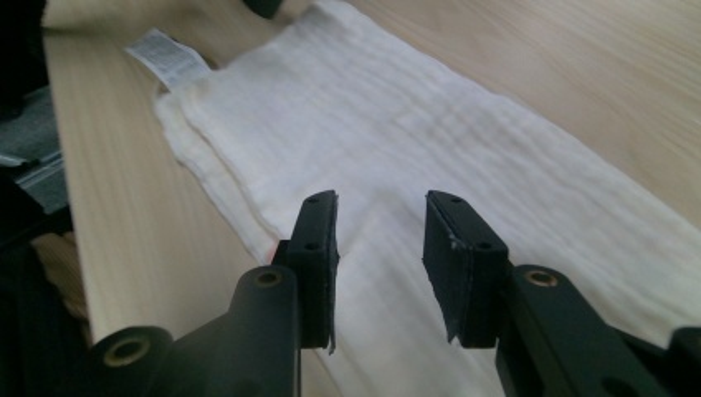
The camera's distance to the spot at pixel (x=19, y=131) is greater than its distance to the spot at pixel (x=209, y=257) by 44.9 in.
Seen from the camera, the spot at pixel (x=233, y=124) lies at a depth of 8.2 in.
Between the spot at pixel (x=450, y=240) and the spot at pixel (x=108, y=161), the more distant from the lens is the spot at pixel (x=108, y=161).
The picture puts the spot at pixel (x=657, y=315) at a depth of 5.0 in.
The real-world distance between the spot at pixel (x=233, y=124) and the spot at pixel (x=450, y=240) is approximately 6.5 in.
The distance from the camera to the spot at pixel (x=372, y=250) is 6.1 in.
